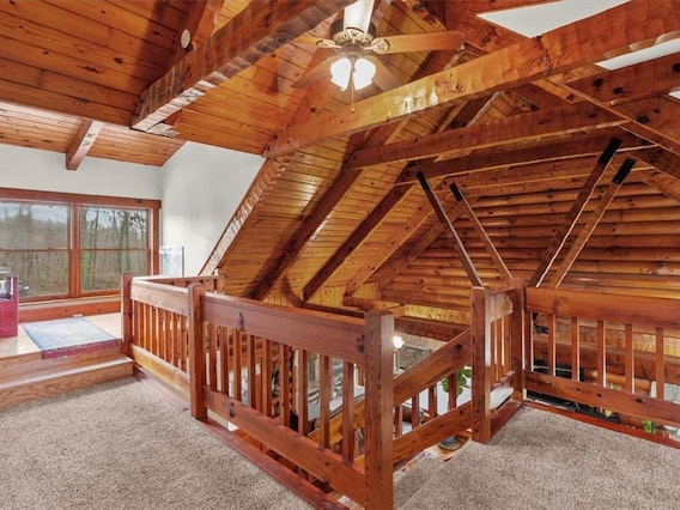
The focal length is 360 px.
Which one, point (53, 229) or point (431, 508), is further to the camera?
point (53, 229)

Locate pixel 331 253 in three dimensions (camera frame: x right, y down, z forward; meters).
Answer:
(-0.13, -0.03, 5.44)

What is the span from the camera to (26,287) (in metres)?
4.53

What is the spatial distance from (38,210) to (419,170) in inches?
188

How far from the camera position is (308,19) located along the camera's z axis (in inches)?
56.2

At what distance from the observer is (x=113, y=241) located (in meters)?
5.28

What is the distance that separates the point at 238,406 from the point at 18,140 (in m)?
4.36

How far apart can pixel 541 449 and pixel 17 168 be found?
5.85 metres

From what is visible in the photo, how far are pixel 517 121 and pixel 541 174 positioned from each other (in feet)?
3.87

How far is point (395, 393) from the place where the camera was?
8.38 ft

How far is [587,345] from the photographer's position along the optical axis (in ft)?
15.7

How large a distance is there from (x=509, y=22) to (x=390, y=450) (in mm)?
2365

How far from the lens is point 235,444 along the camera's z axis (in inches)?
80.6

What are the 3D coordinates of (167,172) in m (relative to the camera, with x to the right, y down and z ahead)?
(-2.55, -1.22, 5.42)

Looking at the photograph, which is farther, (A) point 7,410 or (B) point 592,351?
(B) point 592,351

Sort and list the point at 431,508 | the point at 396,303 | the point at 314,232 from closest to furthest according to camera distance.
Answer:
1. the point at 431,508
2. the point at 314,232
3. the point at 396,303

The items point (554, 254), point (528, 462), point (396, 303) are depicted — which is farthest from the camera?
point (396, 303)

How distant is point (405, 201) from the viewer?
16.9ft

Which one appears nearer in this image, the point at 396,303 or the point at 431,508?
the point at 431,508

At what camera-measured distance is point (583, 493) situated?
1.67 m

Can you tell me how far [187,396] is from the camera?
8.81 ft

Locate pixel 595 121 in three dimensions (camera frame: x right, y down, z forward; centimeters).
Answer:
(186, -97, 261)

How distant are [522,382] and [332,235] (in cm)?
302
